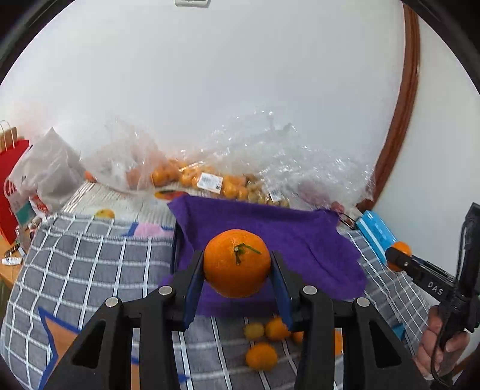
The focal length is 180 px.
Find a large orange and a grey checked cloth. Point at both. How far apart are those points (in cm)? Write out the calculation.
Large orange: pixel (235, 256), depth ≈ 9.8 cm
Grey checked cloth: pixel (89, 249), depth ≈ 21.1 cm
Offset across the image ≈ 23.0 cm
Depth offset = 21.1 - 9.8 = 11.3 cm
Total distance = sqrt(offset across the image^2 + depth offset^2) = sqrt(23.0^2 + 11.3^2) = 25.6 cm
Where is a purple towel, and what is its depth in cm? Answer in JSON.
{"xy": [312, 248], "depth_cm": 34.5}
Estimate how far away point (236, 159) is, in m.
0.430
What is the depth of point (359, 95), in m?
0.421
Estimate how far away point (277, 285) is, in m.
0.091
